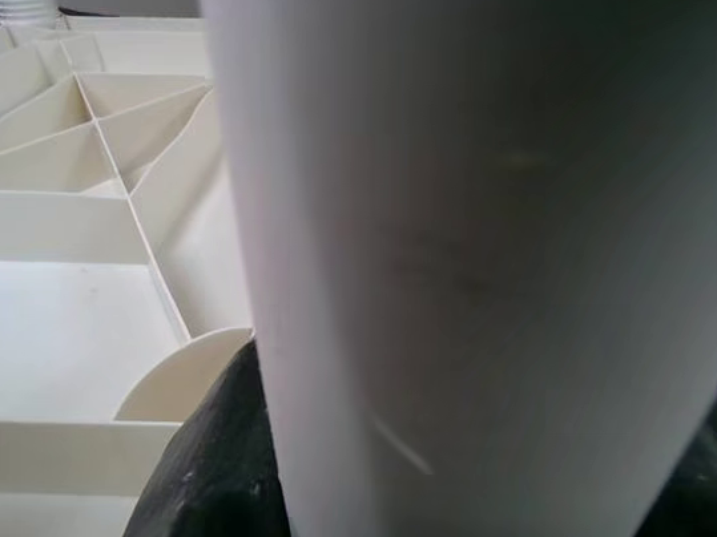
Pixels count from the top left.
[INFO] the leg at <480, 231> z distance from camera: 4.9 cm
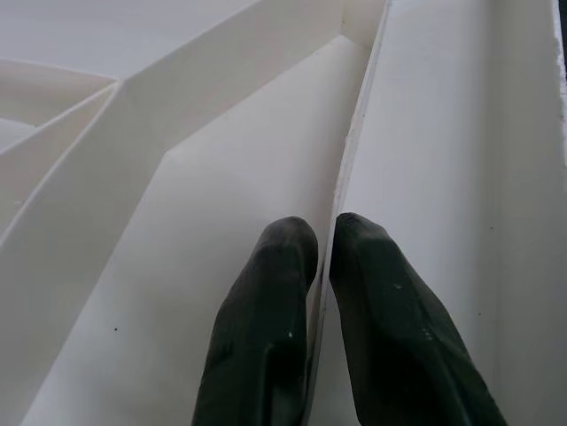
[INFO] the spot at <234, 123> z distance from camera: 16.7 cm
